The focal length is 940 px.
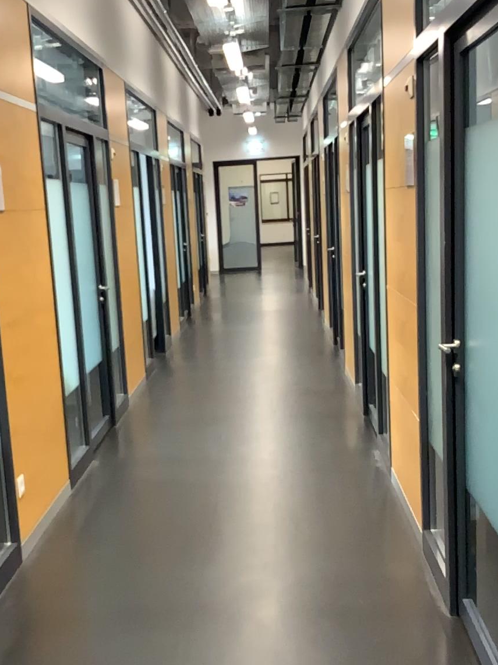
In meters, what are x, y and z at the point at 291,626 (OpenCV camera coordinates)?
(0.16, 1.07, 3.40)

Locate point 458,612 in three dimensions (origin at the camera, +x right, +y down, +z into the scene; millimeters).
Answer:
(776, 1042, 3484)

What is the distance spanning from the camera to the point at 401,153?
3974 millimetres

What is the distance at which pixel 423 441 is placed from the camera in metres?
4.11

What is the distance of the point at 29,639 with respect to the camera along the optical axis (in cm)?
339

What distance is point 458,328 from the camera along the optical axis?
3.91 meters

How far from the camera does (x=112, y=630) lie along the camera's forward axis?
3429mm

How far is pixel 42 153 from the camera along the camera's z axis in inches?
194

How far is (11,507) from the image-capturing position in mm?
4204

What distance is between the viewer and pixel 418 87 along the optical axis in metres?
3.80

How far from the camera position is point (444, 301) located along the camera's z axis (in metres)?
3.89
